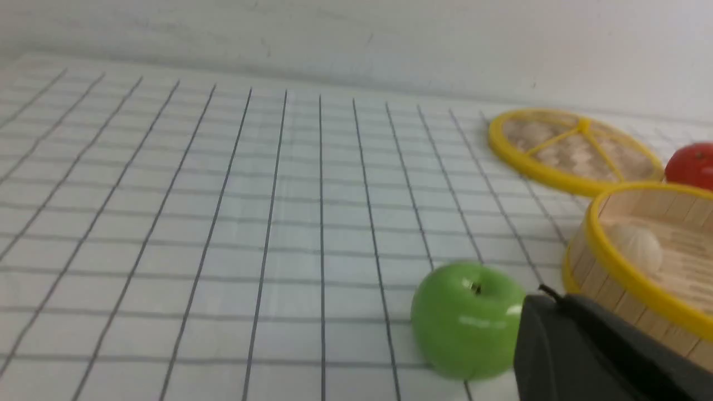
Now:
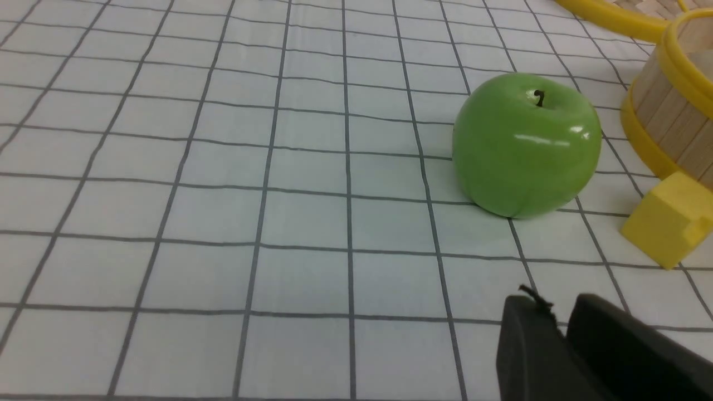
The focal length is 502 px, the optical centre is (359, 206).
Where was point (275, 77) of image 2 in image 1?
[261, 248]
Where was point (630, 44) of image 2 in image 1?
[570, 201]
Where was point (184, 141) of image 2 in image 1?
[180, 319]
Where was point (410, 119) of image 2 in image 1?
[378, 284]
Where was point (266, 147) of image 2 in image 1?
[252, 319]
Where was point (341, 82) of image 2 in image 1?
[318, 251]
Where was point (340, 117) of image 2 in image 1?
[317, 287]
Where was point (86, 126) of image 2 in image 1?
[96, 307]
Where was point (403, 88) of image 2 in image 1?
[372, 254]
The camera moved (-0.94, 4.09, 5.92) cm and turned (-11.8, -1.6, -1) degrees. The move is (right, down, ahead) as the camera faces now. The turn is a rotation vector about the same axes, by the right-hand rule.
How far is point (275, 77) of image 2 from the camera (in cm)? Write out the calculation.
In image 1: (261, 248)
Lens distortion: small
Without the rotation = (261, 248) rotated by (11.8, 1.6, 1) degrees = (275, 143)
Disparity in y = 143 − 77 = 66 px
Pixels from centre = 143 − 206 = -63 px
Depth = (focal length × move down − pixels from centre × move ahead) ÷ disparity = (502 × 4.09 − (-63) × 5.92) ÷ 66 = (2053.18 − (-372.96)) ÷ 66 = 2426.14 ÷ 66 = 36.8 cm
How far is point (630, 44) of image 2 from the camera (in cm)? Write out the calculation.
In image 1: (570, 201)
Lens distortion: small
Without the rotation = (570, 201) rotated by (11.8, 1.6, 1) degrees = (593, 99)
Disparity in y = 99 − 44 = 55 px
Pixels from centre = 99 − 206 = -107 px
Depth = (focal length × move down − pixels from centre × move ahead) ÷ disparity = (502 × 4.09 − (-107) × 5.92) ÷ 55 = (2053.18 − (-633.44)) ÷ 55 = 2686.62 ÷ 55 = 48.8 cm
